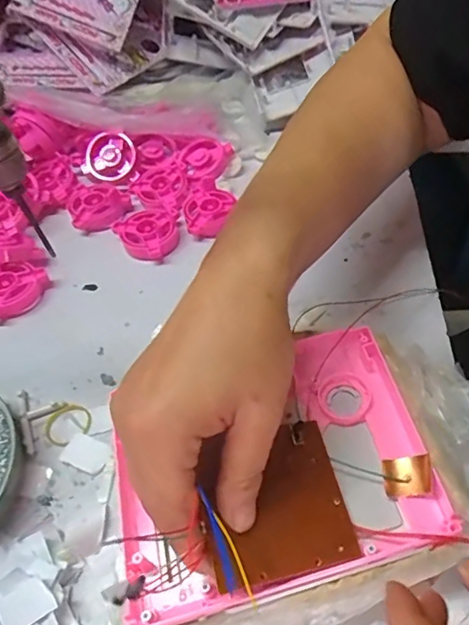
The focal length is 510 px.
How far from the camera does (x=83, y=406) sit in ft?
1.171

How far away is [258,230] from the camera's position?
0.240 m

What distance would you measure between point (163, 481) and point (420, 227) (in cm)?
31.7

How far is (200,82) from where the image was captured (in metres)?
0.578

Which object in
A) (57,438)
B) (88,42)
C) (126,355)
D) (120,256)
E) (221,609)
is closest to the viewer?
(221,609)

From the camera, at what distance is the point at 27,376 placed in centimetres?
37.9

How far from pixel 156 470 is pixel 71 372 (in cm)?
19.7

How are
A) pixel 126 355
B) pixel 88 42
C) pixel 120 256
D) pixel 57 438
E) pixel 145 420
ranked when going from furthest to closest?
pixel 88 42, pixel 120 256, pixel 126 355, pixel 57 438, pixel 145 420

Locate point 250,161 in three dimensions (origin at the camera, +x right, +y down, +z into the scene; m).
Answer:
(0.018, -0.145, 0.505)

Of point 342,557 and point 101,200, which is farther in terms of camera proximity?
point 101,200

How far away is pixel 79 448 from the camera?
0.333 m

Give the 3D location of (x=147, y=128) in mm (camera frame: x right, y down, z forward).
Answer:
(-80, -173, 507)

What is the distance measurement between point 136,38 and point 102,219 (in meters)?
0.261

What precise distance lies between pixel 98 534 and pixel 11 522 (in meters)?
0.056

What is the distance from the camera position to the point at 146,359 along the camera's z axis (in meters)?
0.223

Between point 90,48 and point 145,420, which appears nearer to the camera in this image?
point 145,420

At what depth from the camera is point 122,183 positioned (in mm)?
489

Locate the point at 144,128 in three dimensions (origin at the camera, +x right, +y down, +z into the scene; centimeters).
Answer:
(-8.2, -17.2, 50.5)

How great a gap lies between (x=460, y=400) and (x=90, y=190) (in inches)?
14.53

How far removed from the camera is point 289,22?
0.552 metres

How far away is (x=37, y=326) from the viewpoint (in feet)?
1.351

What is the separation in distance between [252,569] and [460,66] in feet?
0.904

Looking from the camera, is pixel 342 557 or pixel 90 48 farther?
pixel 90 48
